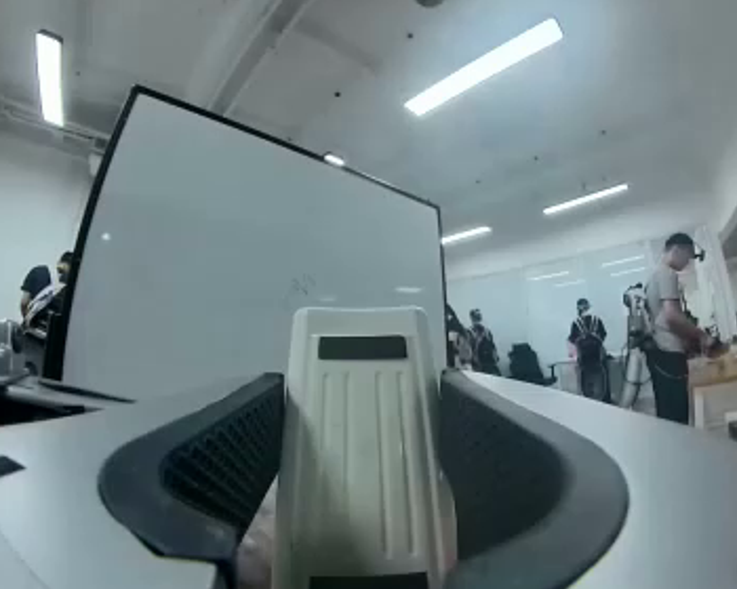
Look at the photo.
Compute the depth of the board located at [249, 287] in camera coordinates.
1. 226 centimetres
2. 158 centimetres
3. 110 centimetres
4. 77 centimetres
4. 77 centimetres
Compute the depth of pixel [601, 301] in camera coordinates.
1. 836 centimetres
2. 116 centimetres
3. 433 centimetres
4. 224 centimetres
3. 433 centimetres
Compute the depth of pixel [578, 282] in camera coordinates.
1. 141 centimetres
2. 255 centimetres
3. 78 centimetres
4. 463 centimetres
4. 463 centimetres
